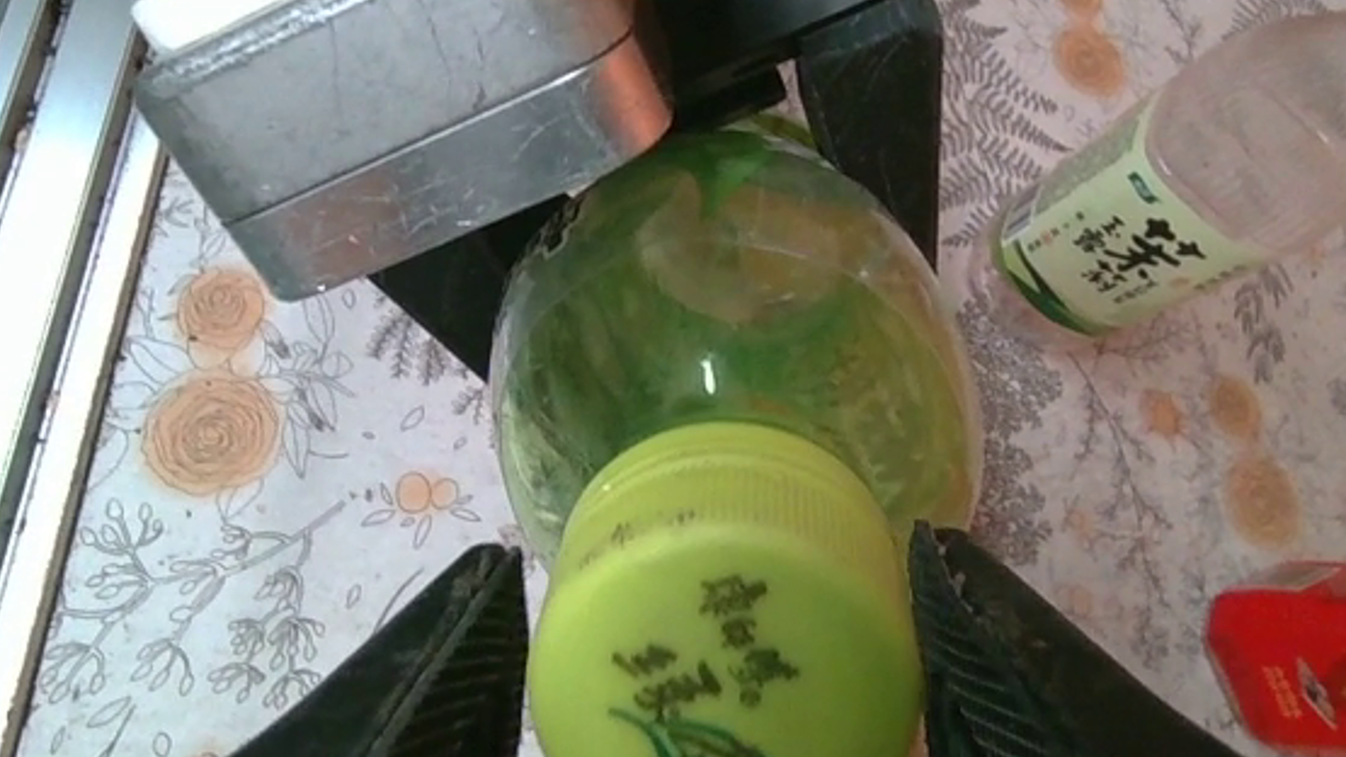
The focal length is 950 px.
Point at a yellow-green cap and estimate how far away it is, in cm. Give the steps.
Position in the image: (726, 673)
Edges: (536, 631), (912, 626)
Size in the image = √((912 - 536)² + (631 - 626)²) = 376 px
Real size ≈ 3.2 cm
Depth = focal length · real size / size in the image = 950 · 3.2 / 376 = 8.1 cm
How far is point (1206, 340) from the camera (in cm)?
41.8
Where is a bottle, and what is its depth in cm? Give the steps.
Position in the image: (1291, 122)
Edges: (1186, 66), (1312, 244)
Size in the image = √((1312 - 1186)² + (244 - 66)²) = 218 px
Real size ≈ 6.4 cm
Depth = focal length · real size / size in the image = 950 · 6.4 / 218 = 27.9 cm
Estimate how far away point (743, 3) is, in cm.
13.3
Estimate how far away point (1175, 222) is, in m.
0.29
